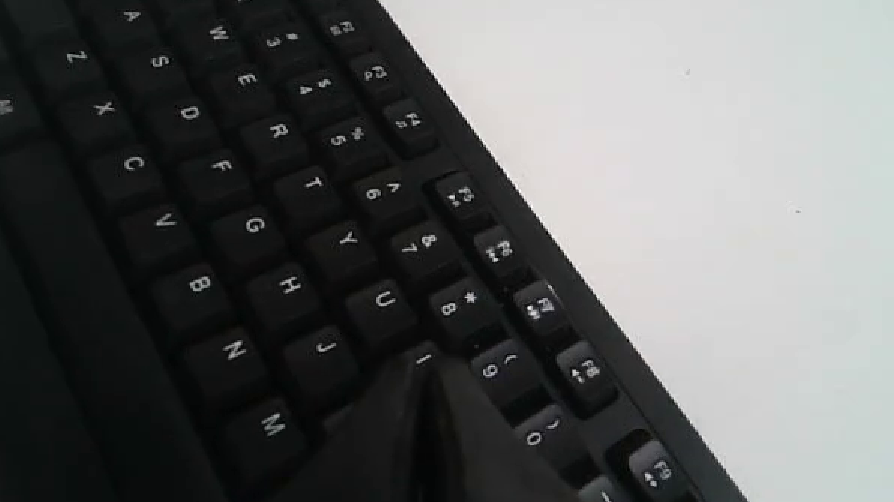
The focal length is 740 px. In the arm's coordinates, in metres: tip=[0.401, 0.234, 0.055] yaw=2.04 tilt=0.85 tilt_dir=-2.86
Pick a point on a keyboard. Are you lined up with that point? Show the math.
Keyboard: at (215, 198)
Spot straight below the gripper: (366, 496)
Error right in the picture ≈ -0.042 m
Error up in the picture ≈ 0.070 m
Picture right, in the arm's axes = (cos(yaw), sin(yaw)) = (cos(2.04), sin(2.04)) = (-0.452, 0.892)
Picture up, in the arm's axes = (-sin(yaw), cos(yaw)) = (-0.892, -0.452)
Move = error right · picture right + error up · picture up = -0.042 · (-0.452, 0.892) + 0.070 · (-0.892, -0.452) = (-0.043, -0.069) m
Target = tip + move = (0.401, 0.234) + (-0.043, -0.069) = (0.358, 0.165) m
Distance to move = √((-0.043)² + (-0.069)²) = 0.081 m
Lined up (within 0.02 m)? 0.081 ≥ 0.02, so no
